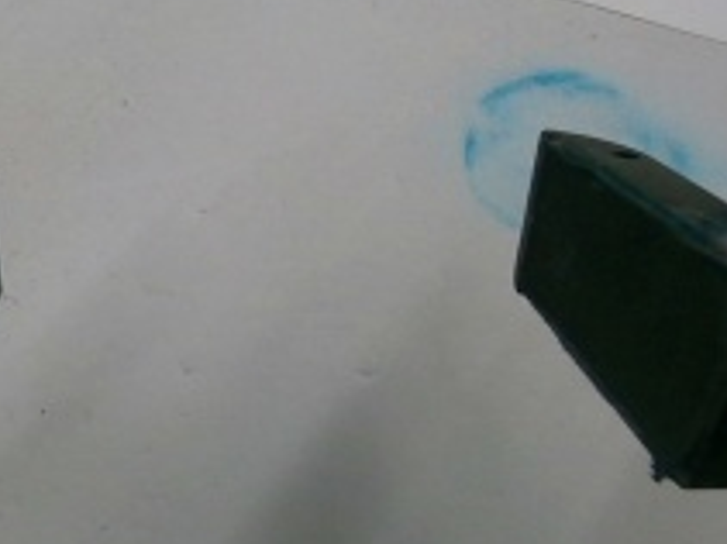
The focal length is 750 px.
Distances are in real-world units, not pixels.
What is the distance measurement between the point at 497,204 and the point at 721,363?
9.0 centimetres

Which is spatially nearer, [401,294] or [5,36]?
[401,294]

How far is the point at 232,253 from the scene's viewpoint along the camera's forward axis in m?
0.165

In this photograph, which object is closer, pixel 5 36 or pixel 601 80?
pixel 601 80

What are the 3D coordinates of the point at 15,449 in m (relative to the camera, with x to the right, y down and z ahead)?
(-0.070, 0.036, 0.143)

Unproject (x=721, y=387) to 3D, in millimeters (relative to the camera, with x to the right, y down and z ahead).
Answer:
(35, 11, 84)

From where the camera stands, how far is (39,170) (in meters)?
0.181

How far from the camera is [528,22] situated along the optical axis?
0.650 ft

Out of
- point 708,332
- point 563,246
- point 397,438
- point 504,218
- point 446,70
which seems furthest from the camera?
point 446,70

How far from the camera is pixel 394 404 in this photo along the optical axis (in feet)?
0.482

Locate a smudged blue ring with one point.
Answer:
(563, 118)

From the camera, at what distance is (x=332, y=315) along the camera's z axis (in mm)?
157

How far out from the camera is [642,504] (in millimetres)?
138

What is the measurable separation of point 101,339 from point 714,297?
0.383 ft

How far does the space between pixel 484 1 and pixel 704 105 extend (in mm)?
59

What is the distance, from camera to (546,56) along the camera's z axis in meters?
0.192

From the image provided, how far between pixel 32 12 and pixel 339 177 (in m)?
0.119

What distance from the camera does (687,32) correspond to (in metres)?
0.193
